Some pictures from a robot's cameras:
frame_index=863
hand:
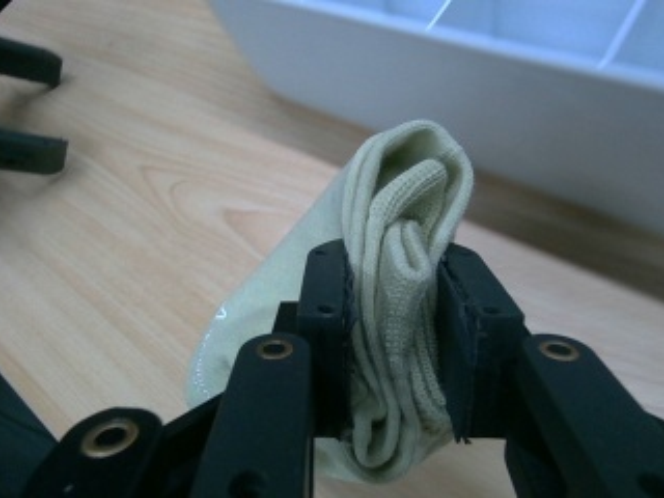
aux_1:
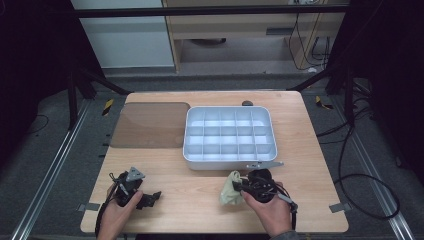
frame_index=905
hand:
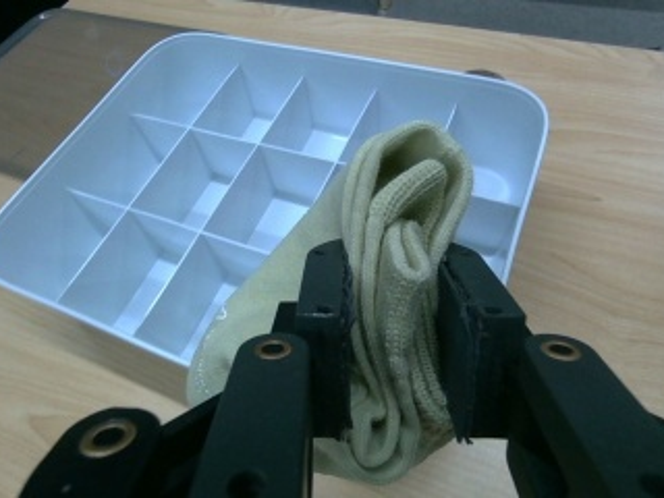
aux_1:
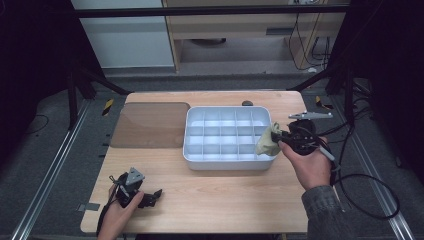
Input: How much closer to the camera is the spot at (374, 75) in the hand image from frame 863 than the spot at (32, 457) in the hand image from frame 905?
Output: 4.7 inches
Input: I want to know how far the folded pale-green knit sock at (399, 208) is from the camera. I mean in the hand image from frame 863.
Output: 3.7 inches
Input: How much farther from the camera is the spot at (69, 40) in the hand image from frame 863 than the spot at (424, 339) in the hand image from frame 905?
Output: 10.4 inches
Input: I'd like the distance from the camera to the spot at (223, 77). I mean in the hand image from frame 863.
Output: 10.9 inches
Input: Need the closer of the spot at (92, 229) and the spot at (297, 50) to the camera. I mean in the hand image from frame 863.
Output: The spot at (297, 50)
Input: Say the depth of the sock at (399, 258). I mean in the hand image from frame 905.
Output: 3.4 inches
